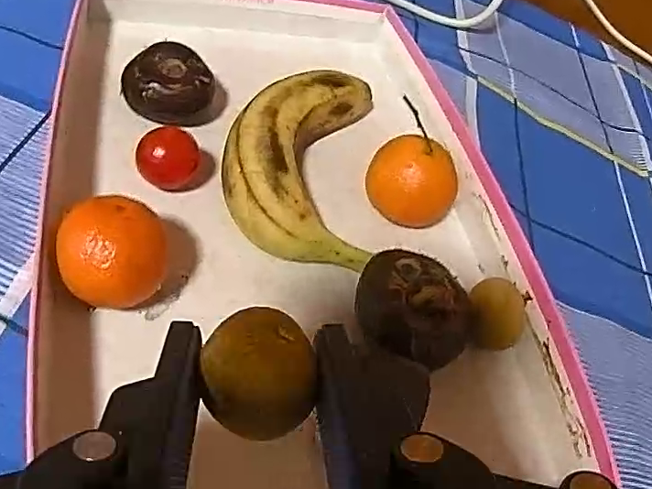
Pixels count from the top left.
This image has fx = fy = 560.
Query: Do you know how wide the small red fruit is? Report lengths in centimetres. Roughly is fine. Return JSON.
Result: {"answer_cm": 3}
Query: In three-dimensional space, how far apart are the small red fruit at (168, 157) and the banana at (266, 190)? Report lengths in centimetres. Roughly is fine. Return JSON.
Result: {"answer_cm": 4}
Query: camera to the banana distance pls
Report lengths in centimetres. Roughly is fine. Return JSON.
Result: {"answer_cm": 21}
